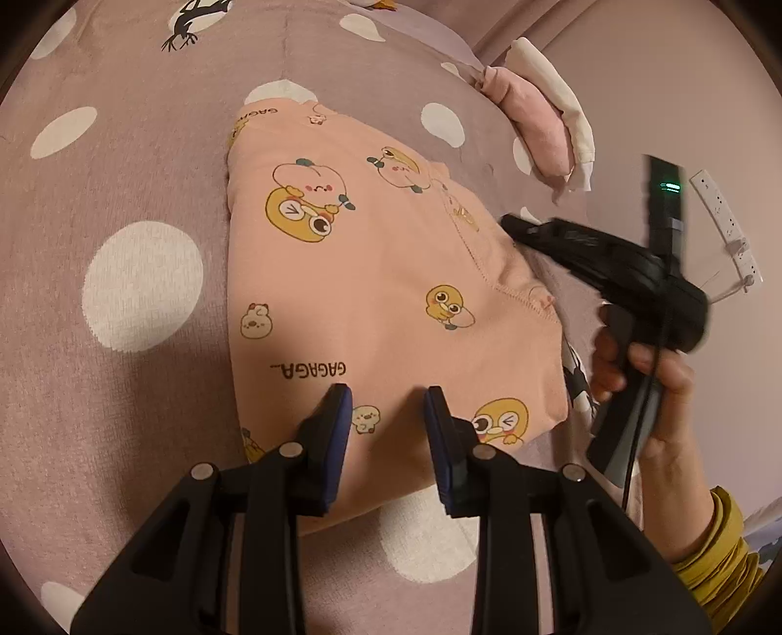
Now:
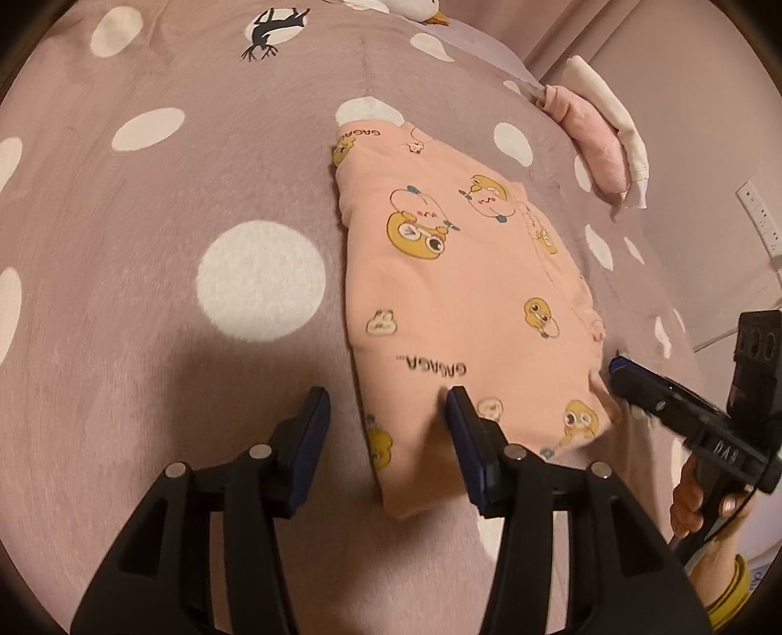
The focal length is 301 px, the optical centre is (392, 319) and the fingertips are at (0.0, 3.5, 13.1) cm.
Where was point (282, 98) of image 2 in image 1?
[194, 87]
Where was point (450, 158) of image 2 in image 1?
[356, 131]
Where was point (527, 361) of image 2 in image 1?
[425, 358]
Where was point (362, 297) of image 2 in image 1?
[235, 291]
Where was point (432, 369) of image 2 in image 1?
[308, 370]
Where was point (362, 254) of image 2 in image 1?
[238, 241]
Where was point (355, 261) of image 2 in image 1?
[231, 251]
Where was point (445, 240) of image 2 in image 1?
[332, 221]
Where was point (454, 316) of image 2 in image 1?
[335, 305]
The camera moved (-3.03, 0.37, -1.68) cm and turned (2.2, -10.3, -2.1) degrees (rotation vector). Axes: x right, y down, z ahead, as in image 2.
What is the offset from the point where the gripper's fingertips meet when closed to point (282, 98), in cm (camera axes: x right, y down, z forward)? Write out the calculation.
In image 1: (194, 87)
Lens distortion: too large to triangulate
Depth by eye ≈ 19.6 cm
Right of the camera ≈ -9.6 cm
Down from the camera ≈ -19.2 cm
From the fingertips = (right, down, depth) − fingertips = (-9.6, -19.2, 19.6) − (0.0, 3.5, 13.1) = (-9.6, -22.7, 6.5) cm
If I closed now, would that point be between the fingertips? no
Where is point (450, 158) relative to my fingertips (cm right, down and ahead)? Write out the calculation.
In image 1: (356, 131)
Lens distortion: too large to triangulate
Depth by eye ≈ 19.4 cm
Right of the camera ≈ 4.3 cm
Down from the camera ≈ -11.7 cm
From the fingertips = (right, down, depth) − fingertips = (4.3, -11.7, 19.4) − (0.0, 3.5, 13.1) = (4.3, -15.2, 6.3) cm
If I closed now, would that point be between the fingertips? no
